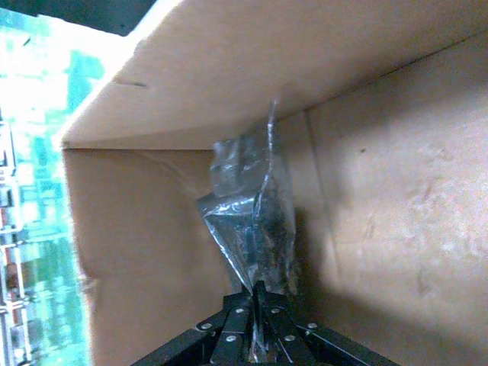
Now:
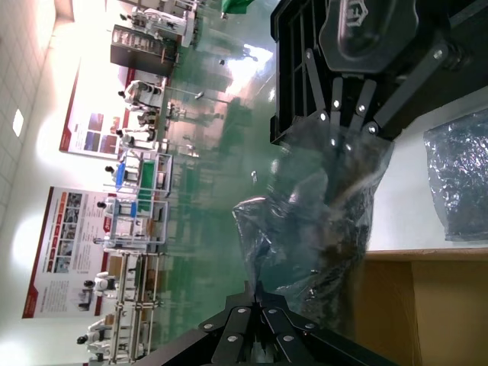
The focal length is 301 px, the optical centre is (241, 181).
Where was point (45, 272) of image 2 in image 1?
out of view
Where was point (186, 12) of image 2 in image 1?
out of view
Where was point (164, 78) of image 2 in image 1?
out of view
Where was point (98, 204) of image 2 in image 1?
out of view
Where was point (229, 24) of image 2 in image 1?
out of view
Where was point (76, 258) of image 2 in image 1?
out of view
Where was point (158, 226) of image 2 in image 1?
[11, 212]
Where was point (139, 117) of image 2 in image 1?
out of view
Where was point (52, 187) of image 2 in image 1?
out of view
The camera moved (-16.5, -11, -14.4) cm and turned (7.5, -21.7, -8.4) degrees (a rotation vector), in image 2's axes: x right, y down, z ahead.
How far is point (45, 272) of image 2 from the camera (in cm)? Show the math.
Match in image 1: out of view, so can't triangulate
Depth by eye: about 616.4 cm
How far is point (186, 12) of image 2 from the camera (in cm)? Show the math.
Match in image 1: out of view, so can't triangulate
Depth by eye: about 594.9 cm
